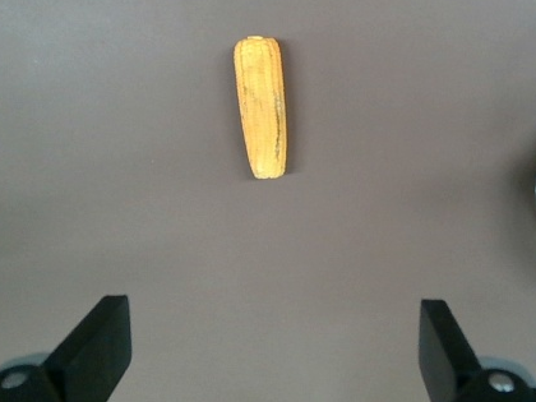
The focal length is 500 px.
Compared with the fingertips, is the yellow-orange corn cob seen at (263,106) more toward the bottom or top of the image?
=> top
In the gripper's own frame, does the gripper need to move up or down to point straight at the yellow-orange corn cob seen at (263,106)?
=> up
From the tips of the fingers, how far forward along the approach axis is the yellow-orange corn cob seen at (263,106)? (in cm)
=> 37.0
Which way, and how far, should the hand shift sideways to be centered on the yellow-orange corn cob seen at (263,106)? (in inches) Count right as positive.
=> -1.5
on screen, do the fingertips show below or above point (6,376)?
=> above
